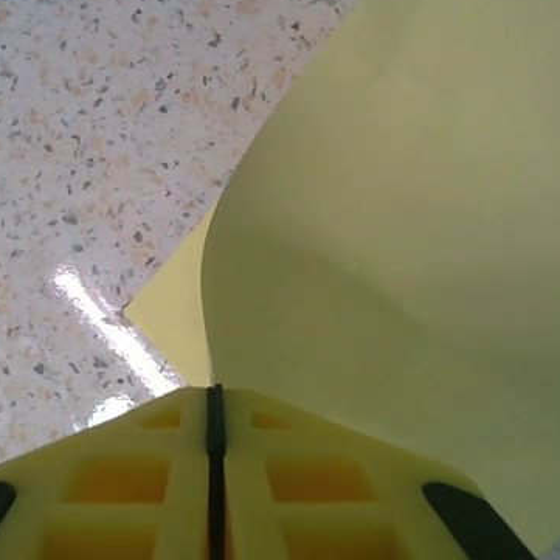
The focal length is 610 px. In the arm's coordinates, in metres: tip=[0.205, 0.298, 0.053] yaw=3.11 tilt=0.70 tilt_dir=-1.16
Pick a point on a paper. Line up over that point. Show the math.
Paper: at (450, 264)
Where the gripper would land: (282, 381)
Error right in the picture ≈ 0.036 m
Error up in the picture ≈ 0.025 m
Picture right, in the arm's axes = (cos(yaw), sin(yaw)) = (cos(3.11), sin(3.11)) = (-1.000, 0.032)
Picture up, in the arm's axes = (-sin(yaw), cos(yaw)) = (-0.032, -1.000)
Move = error right * picture right + error up * picture up = 0.036 * (-1.000, 0.032) + 0.025 * (-0.032, -1.000) = (-0.037, -0.024) m
New position = tip + move = (0.205, 0.298) + (-0.037, -0.024) = (0.168, 0.274) m
Distance to move = sqrt((-0.037)^2 + (-0.024)^2) = 0.044 m
Lined up before moving (within 0.02 m)? 0.044 >= 0.02, so no
